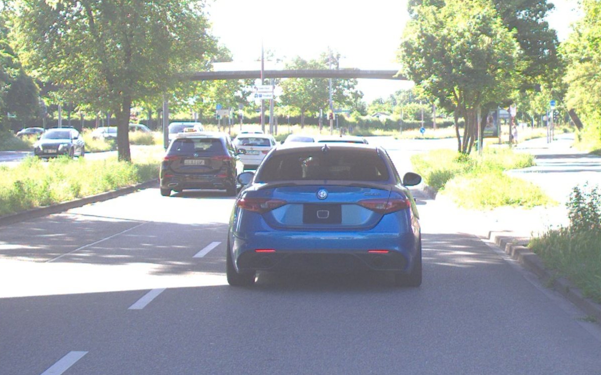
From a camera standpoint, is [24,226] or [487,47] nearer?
[24,226]

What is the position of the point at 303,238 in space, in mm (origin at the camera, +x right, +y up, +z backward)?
(29, -452, -15338)

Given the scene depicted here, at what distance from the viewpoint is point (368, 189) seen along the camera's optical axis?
50.8 ft

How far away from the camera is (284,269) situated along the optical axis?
50.9 ft

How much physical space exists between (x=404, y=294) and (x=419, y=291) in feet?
0.93

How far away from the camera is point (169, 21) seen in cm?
5274

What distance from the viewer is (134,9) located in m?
52.0

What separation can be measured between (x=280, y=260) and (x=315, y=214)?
52 cm

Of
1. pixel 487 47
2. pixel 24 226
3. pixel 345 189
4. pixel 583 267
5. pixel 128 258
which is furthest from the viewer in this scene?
pixel 487 47

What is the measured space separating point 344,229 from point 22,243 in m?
8.51

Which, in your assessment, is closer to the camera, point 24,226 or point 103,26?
point 24,226

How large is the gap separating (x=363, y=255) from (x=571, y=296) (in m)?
2.16

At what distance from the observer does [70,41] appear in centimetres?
5277

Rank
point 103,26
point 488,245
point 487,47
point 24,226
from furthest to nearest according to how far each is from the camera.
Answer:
point 487,47, point 103,26, point 24,226, point 488,245

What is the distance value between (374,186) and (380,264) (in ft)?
2.40

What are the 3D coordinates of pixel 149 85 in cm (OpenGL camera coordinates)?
(-478, 322, -5456)

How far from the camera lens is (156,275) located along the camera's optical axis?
18.2 metres

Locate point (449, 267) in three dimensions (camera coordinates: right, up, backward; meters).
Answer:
(1.67, -0.89, -19.24)

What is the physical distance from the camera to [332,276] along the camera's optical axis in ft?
50.7

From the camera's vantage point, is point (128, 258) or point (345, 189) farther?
point (128, 258)

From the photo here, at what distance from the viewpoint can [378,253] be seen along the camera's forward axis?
15.3 m

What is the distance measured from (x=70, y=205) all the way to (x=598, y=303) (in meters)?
19.0

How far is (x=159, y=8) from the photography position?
5235cm
